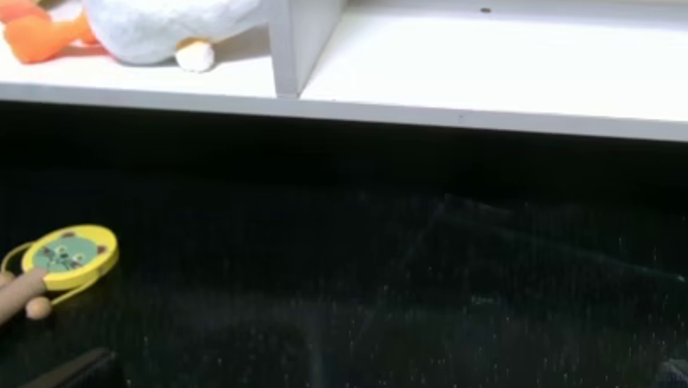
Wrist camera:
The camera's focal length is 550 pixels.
Prompt: Say the white plush duck is blown leftward. Does it drift toward the middle or the edge of the image?
Response: the edge

Prompt: Imagine a barrier running down the left edge of the frame. Which would be nearer to it sideways, the wooden rattle drum or the white plush duck?
Response: the wooden rattle drum

Prompt: If rows were numbered upward starting from the bottom edge, which of the wooden rattle drum or the white plush duck would be in a higher-numbered row?
Response: the white plush duck

